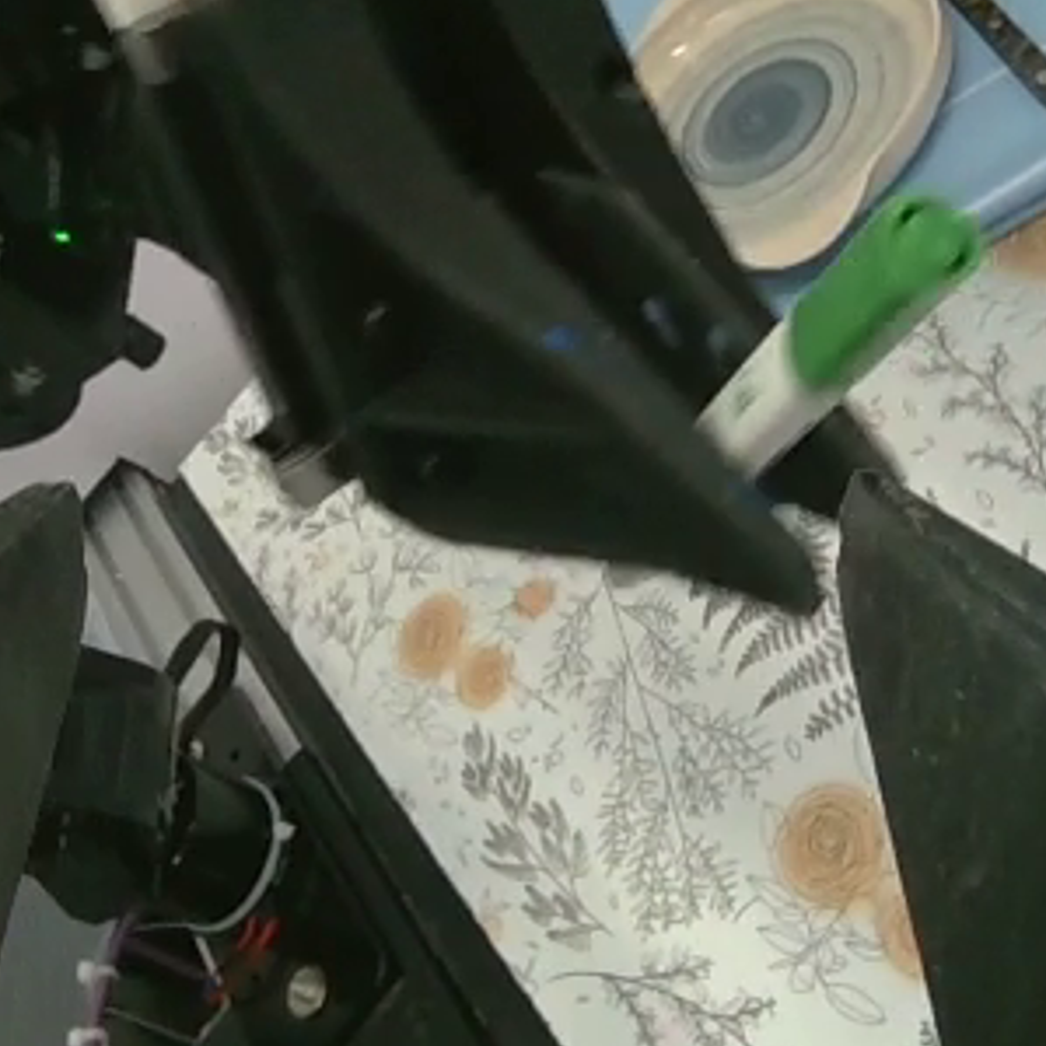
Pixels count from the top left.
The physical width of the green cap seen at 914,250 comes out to 11 mm.
